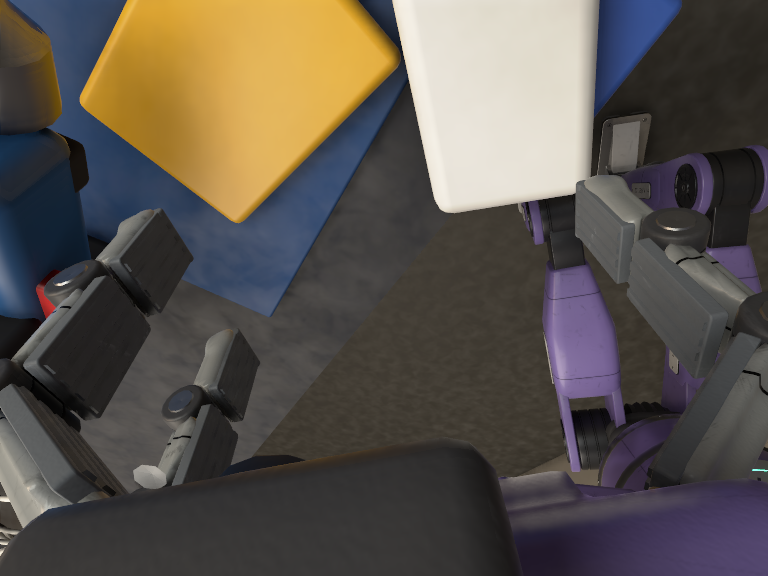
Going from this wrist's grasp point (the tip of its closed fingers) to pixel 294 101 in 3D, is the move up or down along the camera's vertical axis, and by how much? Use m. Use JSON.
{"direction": "up", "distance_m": 0.103}

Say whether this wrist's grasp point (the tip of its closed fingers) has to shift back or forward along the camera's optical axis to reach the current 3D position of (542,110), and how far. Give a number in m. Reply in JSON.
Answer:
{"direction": "forward", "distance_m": 0.090}

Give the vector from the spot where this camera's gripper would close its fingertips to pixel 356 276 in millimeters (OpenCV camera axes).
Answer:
(-26, 2, 239)

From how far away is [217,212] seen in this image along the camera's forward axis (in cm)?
35.4

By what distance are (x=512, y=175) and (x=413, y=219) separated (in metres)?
0.09

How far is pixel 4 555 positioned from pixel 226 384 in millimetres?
131

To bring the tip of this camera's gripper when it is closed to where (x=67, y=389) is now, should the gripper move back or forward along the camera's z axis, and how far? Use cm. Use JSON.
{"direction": "back", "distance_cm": 6.1}

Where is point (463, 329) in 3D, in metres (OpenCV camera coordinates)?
(0.275, 0.143, 1.518)

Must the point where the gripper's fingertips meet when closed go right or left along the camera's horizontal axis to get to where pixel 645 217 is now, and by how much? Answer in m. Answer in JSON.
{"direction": "right", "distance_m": 0.068}

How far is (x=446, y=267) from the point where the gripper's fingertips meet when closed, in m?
1.20

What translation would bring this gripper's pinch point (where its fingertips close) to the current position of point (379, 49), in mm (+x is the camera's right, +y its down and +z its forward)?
(-4, -122, 93)

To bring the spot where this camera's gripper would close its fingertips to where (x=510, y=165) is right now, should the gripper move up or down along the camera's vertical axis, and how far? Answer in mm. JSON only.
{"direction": "up", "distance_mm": 62}

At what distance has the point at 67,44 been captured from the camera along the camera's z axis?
278mm

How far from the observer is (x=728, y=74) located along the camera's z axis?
0.91 meters

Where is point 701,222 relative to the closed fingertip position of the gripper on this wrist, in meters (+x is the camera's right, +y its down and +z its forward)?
(0.077, -0.004, -0.046)

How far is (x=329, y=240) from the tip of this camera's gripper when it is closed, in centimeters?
22.2

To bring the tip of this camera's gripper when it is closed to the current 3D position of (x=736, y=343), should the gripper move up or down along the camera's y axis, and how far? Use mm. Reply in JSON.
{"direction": "down", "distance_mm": 22}

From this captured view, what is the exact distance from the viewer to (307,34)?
245 mm

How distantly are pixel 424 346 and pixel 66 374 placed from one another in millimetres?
1537

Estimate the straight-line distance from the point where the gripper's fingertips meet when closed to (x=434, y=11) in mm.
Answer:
142
